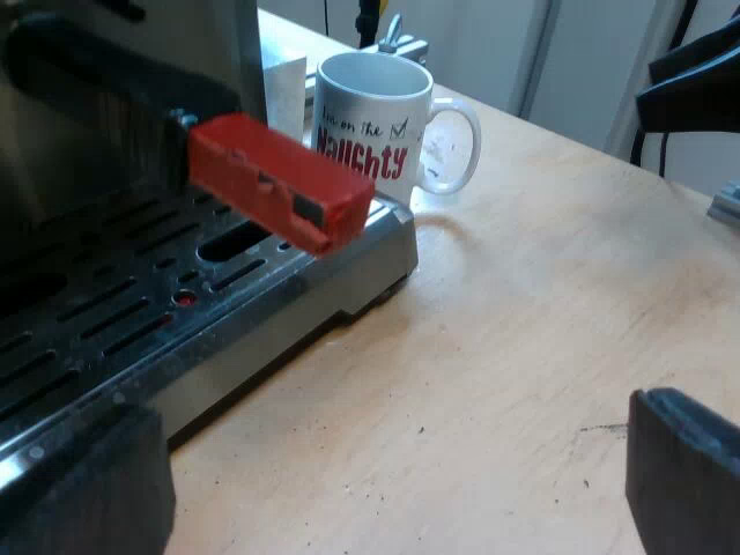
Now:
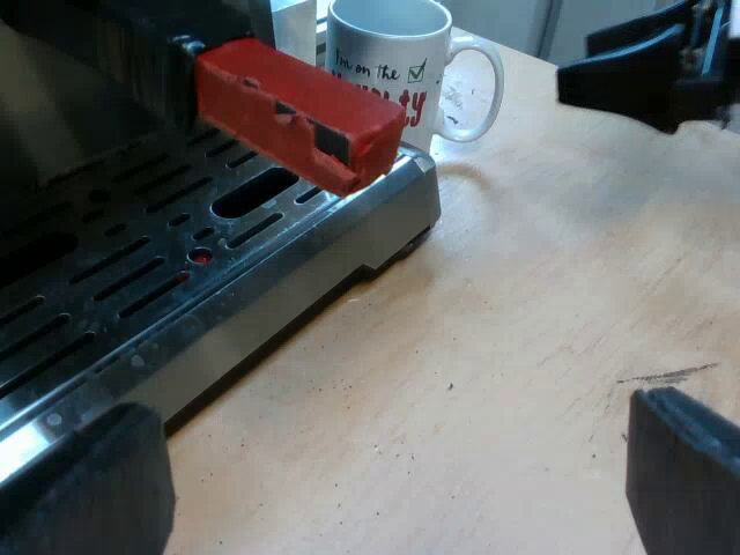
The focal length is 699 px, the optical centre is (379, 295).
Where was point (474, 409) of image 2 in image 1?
[443, 453]
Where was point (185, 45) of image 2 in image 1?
[180, 120]
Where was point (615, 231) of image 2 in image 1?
[584, 284]
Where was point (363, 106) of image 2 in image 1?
[337, 178]
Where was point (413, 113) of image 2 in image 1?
[394, 167]
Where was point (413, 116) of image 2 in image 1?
[394, 169]
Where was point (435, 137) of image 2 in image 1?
[415, 188]
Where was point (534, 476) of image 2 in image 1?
[498, 520]
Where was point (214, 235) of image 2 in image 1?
[198, 278]
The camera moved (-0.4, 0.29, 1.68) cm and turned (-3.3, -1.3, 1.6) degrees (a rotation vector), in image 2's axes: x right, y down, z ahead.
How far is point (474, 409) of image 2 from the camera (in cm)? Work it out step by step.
Match in image 1: (443, 453)
Lens distortion: small
Corrected for the turn = (443, 453) rotated by (3.3, 1.3, -1.6) degrees = (462, 409)
Shift in x = 462 - 474 = -12 px
Pixels from centre = 462 - 379 = 83 px
Depth = (focal length · move right - pixels from centre · move ahead) / shift = (699 · (-0.4) - 83 · 1.68) / (-12) = (-279.6 - 139.44) / (-12) = -419.04 / (-12) = 34.9 cm
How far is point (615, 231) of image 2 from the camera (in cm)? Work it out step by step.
Match in image 1: (584, 284)
Lens distortion: small
Corrected for the turn = (584, 284) rotated by (3.3, 1.3, -1.6) degrees = (601, 237)
Shift in x = 601 - 615 = -14 px
Pixels from centre = 601 - 379 = 222 px
Depth = (focal length · move right - pixels from centre · move ahead) / shift = (699 · (-0.4) - 222 · 1.68) / (-14) = (-279.6 - 372.96) / (-14) = -652.56 / (-14) = 46.6 cm
